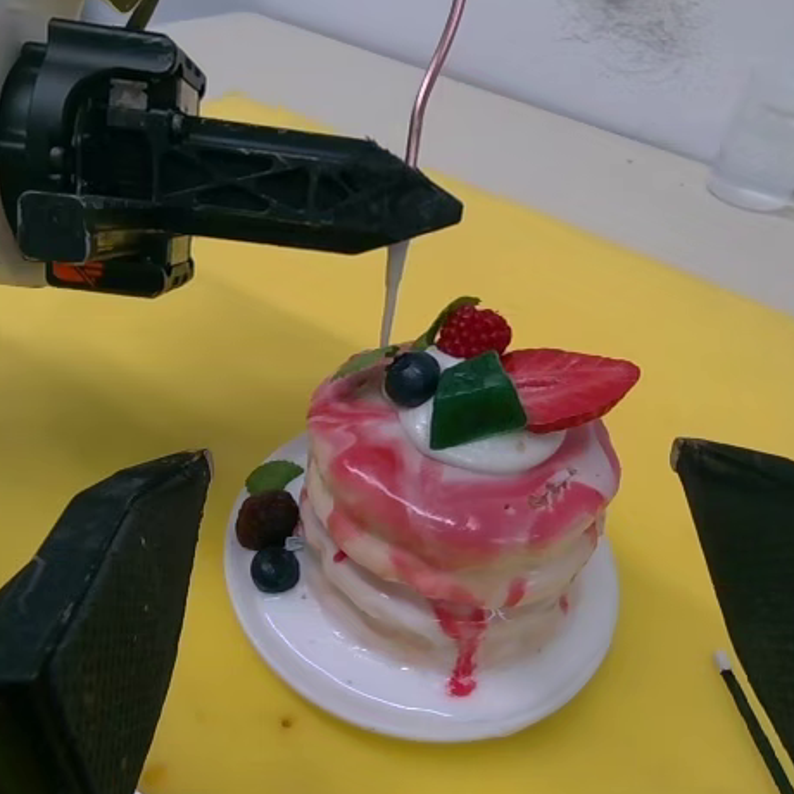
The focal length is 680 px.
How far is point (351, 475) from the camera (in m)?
0.166
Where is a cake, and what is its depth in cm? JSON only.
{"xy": [460, 492], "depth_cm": 15.7}
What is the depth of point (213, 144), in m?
0.158
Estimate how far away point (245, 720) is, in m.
0.177
